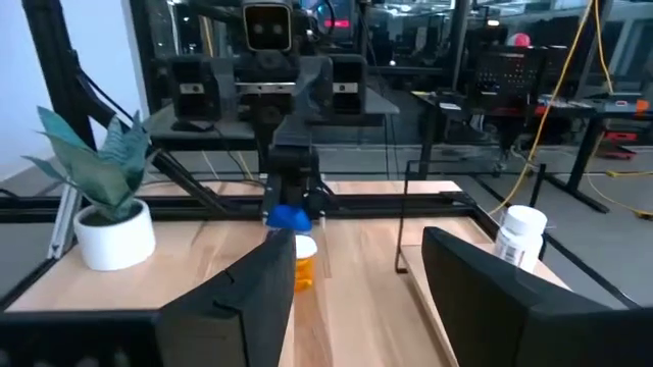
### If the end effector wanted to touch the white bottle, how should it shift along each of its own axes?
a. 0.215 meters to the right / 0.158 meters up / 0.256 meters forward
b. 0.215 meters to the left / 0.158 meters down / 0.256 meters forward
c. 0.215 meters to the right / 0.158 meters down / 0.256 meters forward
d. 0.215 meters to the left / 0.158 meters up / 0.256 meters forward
c. 0.215 meters to the right / 0.158 meters down / 0.256 meters forward

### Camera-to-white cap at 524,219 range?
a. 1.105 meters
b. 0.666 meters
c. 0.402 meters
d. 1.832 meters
c. 0.402 meters

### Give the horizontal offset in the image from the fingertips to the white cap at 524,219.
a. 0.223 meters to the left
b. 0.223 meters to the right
b. 0.223 meters to the right

